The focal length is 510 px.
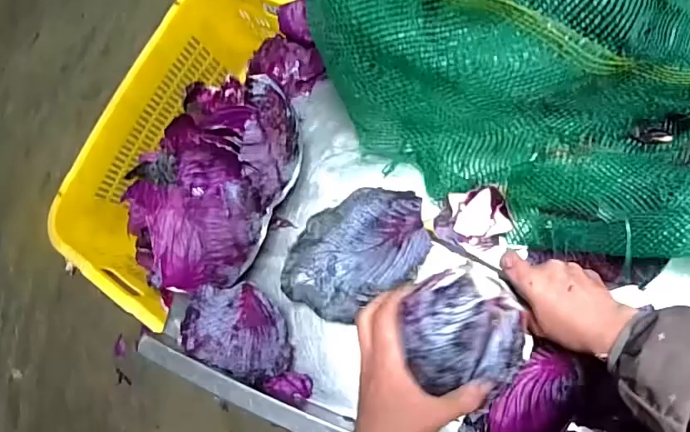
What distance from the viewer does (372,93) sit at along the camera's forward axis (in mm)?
427

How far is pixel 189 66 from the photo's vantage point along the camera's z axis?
3.259 feet

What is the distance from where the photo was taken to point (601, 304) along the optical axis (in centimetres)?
35.4

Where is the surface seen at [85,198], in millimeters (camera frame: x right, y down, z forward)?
(-512, -42, 914)

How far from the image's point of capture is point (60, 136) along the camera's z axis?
1.627 meters

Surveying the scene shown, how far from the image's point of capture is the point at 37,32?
1777 millimetres

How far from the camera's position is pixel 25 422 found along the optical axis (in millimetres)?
1393

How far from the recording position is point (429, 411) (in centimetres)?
34.0

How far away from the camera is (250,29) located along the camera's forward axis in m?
1.044

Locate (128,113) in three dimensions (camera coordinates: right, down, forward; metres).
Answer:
(-0.419, -0.202, 0.910)

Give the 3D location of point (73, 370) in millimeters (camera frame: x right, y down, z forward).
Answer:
(-871, 466, 1399)

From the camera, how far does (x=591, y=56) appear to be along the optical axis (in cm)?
33.4

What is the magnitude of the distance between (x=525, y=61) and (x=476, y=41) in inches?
1.66

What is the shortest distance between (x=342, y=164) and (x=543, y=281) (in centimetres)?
23.3
